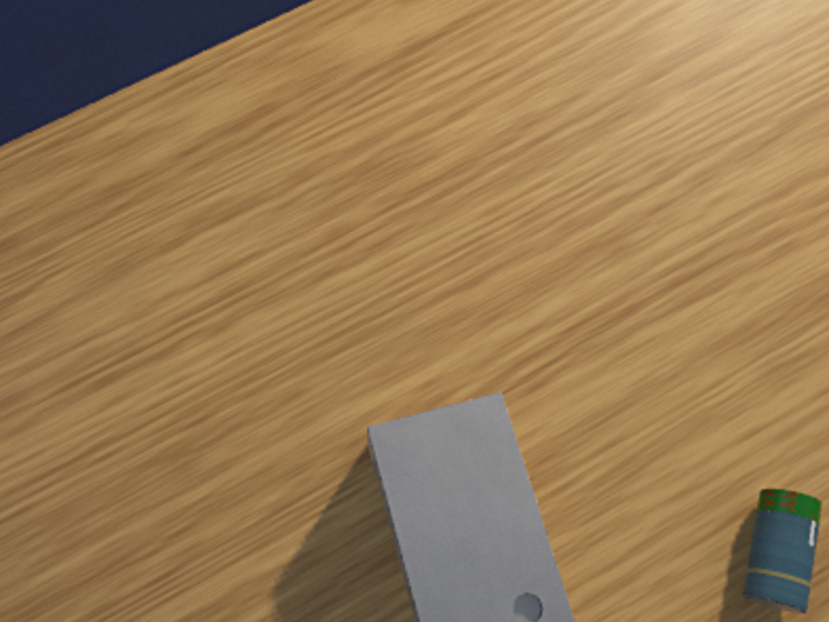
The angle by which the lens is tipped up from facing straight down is 20°.
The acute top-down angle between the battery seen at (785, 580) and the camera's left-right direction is 74°.
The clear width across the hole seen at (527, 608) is 0.012 m.
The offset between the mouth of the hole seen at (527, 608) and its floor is 0.004 m.
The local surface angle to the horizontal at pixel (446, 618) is 0°.
